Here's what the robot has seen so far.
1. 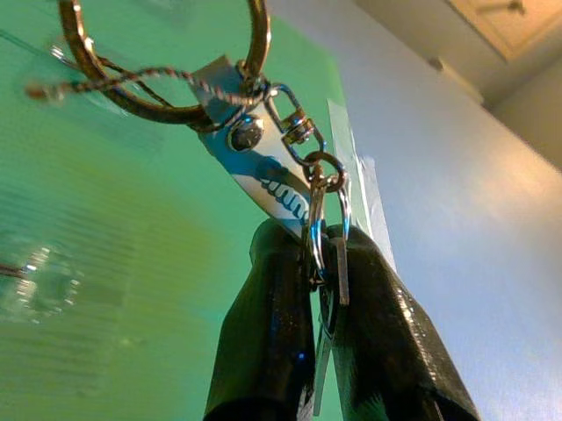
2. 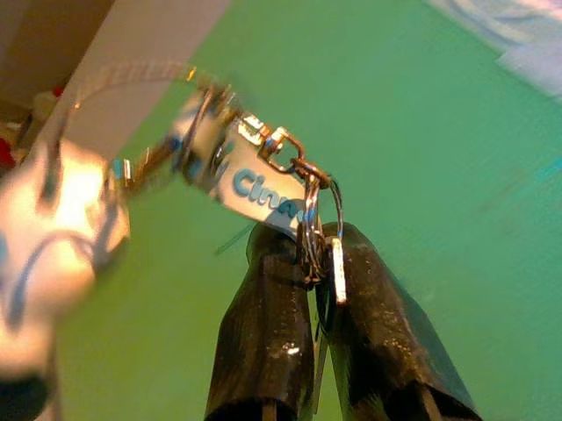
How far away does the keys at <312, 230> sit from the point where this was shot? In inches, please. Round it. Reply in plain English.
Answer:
That's 3 in.
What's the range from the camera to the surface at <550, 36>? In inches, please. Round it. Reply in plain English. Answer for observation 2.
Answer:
Maybe 7 in.
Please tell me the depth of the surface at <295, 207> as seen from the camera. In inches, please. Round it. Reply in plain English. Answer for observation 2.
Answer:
It's roughly 3 in from the lens.
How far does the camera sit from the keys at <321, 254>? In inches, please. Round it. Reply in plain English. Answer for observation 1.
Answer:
Maybe 3 in.
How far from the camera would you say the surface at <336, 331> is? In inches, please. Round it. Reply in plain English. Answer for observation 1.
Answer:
I'd say 3 in.
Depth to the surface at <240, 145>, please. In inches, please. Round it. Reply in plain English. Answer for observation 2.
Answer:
It's 3 in away.
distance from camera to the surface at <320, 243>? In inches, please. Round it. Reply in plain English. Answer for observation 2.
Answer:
Maybe 3 in.
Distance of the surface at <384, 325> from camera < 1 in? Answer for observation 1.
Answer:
no
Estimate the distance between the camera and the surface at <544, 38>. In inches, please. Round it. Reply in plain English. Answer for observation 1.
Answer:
That's 35 in.
